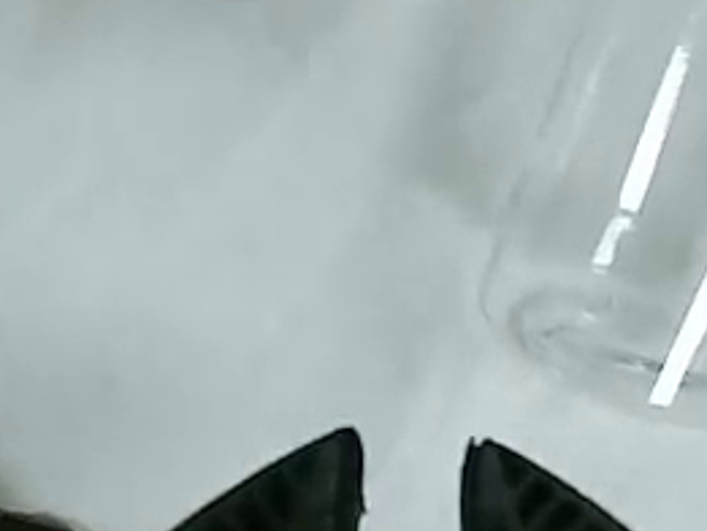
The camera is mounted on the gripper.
What distance separates the spot at 697,337 from the camera, in m?

Roughly 0.192m

What's the distance from my viewpoint to the spot at 608,166, in m?

Roughly 0.183m

how far the spot at 142,25 from the spot at 364,39
Give it in m.

Roughly 0.032m

Now find how far the spot at 608,166 is from the spot at 559,440. Give it in m.

Roughly 0.048m

Give me the range from the camera to the spot at 559,453. Give it in m.

Roughly 0.202m

What depth would a depth sensor at the camera report for the spot at 364,39, in m?

Roughly 0.180m

